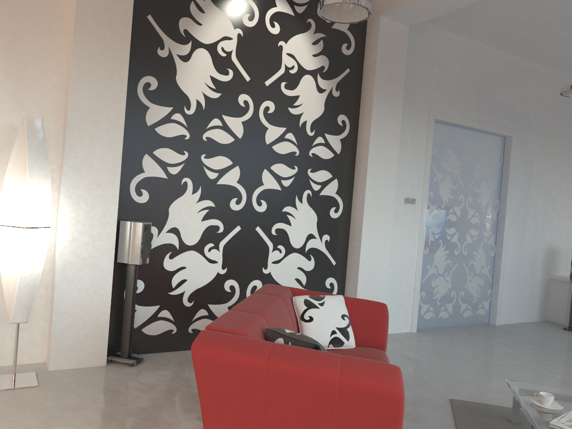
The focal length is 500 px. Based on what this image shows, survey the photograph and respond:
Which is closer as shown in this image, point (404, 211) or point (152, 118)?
point (152, 118)

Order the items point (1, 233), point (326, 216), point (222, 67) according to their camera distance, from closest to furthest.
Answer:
point (1, 233) < point (222, 67) < point (326, 216)

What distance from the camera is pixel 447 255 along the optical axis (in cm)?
609

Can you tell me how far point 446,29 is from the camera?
5.68m

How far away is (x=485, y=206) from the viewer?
21.0 feet

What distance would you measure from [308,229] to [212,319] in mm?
1277

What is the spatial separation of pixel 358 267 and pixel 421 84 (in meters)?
2.22

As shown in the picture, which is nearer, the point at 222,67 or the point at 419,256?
the point at 222,67

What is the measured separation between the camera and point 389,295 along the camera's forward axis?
5.51 metres

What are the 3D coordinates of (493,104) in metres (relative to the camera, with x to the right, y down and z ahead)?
(2.61, -1.38, 6.23)

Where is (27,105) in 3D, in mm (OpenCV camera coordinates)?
(-1880, -790, 3604)

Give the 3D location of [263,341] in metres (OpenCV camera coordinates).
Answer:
(-0.10, 0.57, 2.22)

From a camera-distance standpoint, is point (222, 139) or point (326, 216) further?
point (326, 216)

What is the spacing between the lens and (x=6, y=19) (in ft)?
11.5

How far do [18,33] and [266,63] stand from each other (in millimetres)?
2019

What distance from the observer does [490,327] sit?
6.30 meters

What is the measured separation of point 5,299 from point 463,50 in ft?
17.6

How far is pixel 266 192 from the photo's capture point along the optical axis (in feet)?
15.2

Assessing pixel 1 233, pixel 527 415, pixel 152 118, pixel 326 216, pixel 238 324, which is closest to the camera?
pixel 238 324

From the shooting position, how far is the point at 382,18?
4.98 meters

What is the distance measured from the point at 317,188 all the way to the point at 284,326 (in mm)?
2159

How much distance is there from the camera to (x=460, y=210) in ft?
20.2

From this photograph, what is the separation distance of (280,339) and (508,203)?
5.03 m
